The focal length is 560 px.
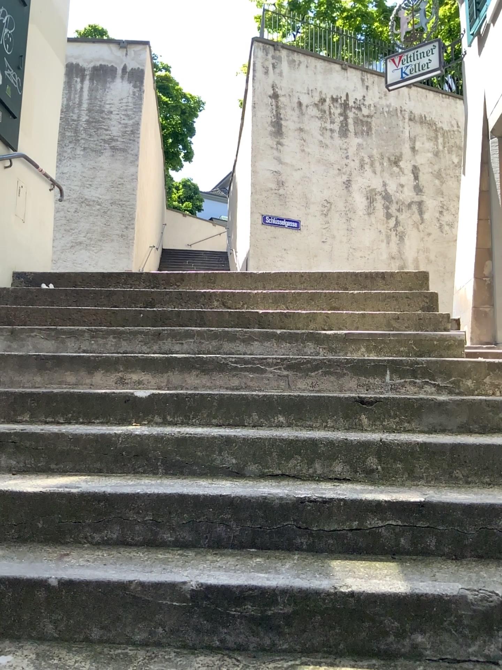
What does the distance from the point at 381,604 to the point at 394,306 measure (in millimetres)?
2280

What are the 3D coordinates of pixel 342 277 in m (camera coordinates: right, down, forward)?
(0.63, -0.39, 3.88)

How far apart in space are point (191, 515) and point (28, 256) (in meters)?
3.13

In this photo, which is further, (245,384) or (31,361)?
(31,361)

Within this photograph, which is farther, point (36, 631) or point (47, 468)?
point (47, 468)

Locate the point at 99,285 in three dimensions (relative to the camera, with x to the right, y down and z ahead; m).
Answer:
(-1.07, -0.33, 3.91)

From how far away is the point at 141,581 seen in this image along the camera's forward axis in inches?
55.7

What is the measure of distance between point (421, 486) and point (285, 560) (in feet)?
1.77

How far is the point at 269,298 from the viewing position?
141 inches

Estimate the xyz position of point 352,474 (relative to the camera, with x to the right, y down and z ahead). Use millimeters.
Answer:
(351, 489, 1941)

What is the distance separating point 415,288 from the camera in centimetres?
363

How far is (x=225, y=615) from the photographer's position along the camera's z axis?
55.0 inches

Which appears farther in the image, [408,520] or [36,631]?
[408,520]

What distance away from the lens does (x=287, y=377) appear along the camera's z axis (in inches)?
104

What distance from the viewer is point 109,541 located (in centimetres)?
172

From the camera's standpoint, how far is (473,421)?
2.24 m

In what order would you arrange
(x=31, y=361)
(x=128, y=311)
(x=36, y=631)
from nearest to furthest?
(x=36, y=631), (x=31, y=361), (x=128, y=311)

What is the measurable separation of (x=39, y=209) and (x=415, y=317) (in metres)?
2.93

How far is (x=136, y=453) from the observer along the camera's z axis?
6.80ft

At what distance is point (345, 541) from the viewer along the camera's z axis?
1.69 meters

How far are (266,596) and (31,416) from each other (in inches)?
53.6

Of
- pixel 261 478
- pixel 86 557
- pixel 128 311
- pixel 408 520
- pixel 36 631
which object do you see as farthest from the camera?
pixel 128 311

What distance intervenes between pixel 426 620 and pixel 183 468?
0.94 m
